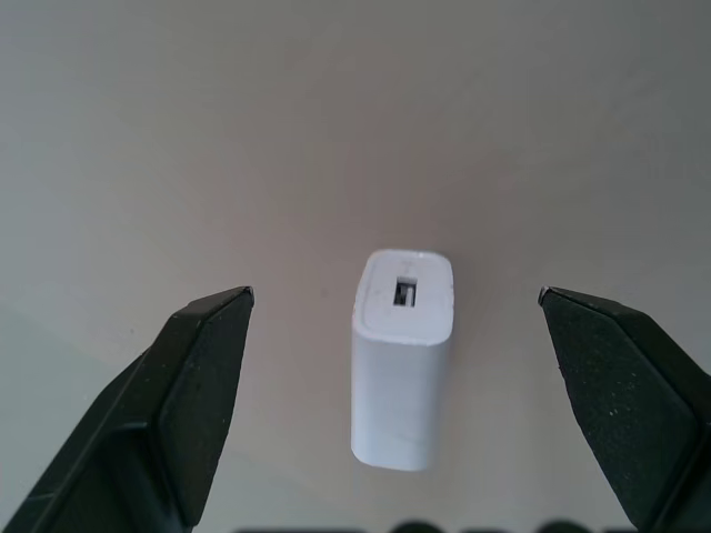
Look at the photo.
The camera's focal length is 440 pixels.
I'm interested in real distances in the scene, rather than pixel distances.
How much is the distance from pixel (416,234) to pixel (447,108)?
Around 3.5 cm.
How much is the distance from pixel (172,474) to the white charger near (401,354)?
Around 5.4 cm.
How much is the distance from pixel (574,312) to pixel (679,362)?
Around 2.3 cm.
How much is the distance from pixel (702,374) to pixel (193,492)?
Around 8.0 cm.
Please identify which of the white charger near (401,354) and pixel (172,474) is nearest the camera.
Pixel (172,474).
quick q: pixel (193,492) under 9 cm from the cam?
Yes.
